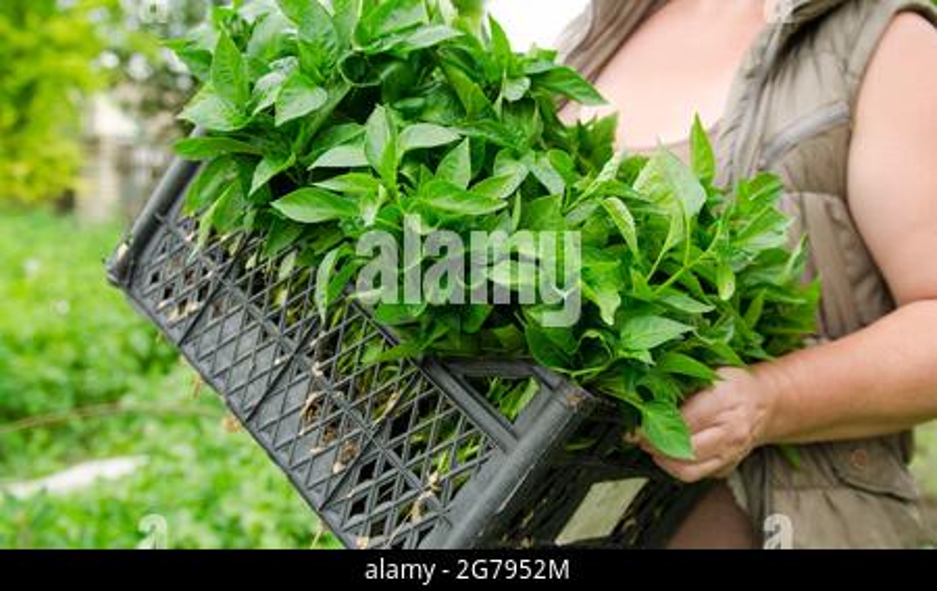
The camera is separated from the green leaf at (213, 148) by 1.77 m.
